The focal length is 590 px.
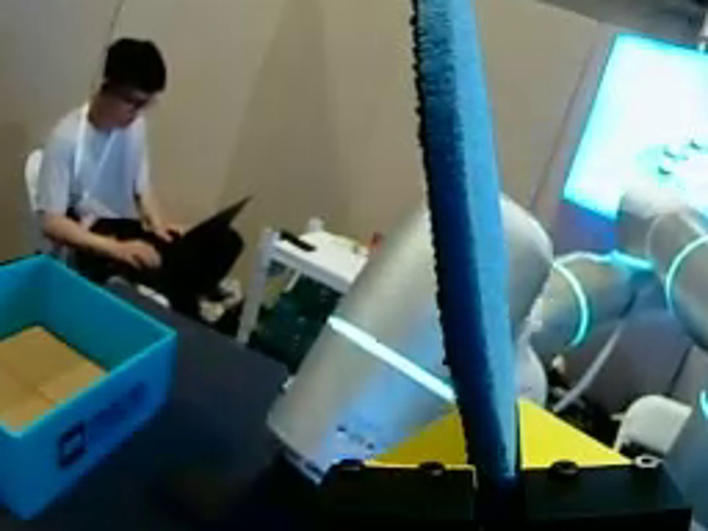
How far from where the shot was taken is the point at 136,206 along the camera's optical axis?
2.16 metres

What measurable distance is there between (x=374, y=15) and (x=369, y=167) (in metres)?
0.69

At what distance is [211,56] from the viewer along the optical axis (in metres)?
2.62

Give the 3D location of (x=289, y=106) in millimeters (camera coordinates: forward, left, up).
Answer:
(2706, 326, 737)

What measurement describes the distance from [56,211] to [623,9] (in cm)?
652.1

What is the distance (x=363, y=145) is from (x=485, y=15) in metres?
0.78

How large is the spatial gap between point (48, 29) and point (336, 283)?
156.0cm

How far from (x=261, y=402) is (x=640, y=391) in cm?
161.2

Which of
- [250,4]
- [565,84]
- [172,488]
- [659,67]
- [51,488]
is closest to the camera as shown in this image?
[51,488]

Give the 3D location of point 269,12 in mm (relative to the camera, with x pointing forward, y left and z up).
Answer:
(2668, 461, 1204)

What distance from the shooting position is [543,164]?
2.22 m

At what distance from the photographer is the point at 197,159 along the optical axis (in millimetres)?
2781

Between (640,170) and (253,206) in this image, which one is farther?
(253,206)

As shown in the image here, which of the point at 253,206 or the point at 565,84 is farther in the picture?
the point at 253,206

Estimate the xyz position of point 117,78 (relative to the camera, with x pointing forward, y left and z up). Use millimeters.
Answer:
(1697, 781, 548)

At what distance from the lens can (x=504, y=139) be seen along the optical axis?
227.7 cm

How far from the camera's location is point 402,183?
2490 mm

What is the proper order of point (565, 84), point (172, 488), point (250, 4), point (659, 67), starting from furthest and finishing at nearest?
1. point (250, 4)
2. point (565, 84)
3. point (659, 67)
4. point (172, 488)

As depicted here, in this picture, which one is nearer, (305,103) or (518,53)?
(518,53)

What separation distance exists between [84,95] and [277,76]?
0.95 metres

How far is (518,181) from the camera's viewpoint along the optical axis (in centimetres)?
227.2

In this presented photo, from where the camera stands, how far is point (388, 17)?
244.9 centimetres

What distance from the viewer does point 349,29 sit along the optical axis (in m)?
2.54
